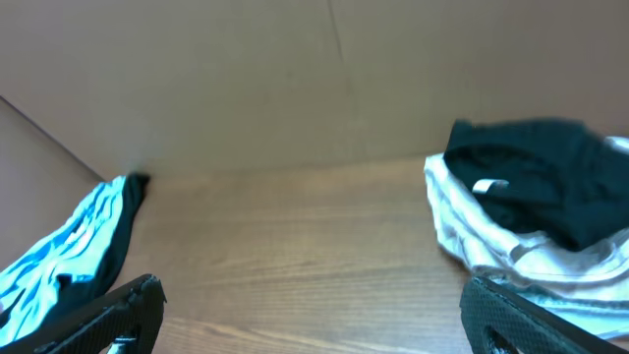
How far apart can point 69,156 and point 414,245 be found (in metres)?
1.032

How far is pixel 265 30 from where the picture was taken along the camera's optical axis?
51.6 centimetres

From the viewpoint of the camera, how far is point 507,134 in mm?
430

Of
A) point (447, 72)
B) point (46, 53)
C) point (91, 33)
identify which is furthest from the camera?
point (46, 53)

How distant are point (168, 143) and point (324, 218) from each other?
0.444 m

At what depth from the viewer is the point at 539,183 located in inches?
14.60

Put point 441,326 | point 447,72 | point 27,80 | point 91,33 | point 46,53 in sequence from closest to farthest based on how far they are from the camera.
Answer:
point 441,326 < point 447,72 < point 91,33 < point 46,53 < point 27,80

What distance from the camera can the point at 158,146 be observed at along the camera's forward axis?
79.3 centimetres

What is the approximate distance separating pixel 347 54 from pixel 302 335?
0.437m

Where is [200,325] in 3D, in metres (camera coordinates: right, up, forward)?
(-0.178, -0.242, 0.510)

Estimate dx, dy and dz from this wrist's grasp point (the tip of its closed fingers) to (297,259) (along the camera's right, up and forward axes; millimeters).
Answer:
(-25, -109, 456)

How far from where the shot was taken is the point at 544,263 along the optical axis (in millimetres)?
351

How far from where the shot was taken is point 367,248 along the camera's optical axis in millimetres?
525

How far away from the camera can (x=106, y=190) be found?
864 millimetres

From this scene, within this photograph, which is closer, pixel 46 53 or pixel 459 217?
pixel 459 217

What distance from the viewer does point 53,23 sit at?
0.581 m

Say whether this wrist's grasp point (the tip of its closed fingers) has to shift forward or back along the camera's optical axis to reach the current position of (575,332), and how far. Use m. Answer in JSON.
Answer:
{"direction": "back", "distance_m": 0.035}

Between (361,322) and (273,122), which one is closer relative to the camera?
(361,322)

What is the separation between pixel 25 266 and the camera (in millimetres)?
700

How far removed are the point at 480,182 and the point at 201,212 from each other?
1.877 ft

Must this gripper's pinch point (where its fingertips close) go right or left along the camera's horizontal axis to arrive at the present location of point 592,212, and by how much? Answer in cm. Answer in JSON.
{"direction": "right", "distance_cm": 28.2}

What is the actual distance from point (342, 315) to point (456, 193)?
0.236m

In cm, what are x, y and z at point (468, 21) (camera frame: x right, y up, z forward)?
(22.3, 22.0, 45.1)

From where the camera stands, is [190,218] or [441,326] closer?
[441,326]

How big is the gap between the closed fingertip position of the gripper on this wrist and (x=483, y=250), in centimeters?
35.4

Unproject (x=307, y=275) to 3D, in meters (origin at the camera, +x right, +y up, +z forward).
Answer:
(-0.007, -0.164, 0.521)

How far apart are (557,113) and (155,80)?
0.737m
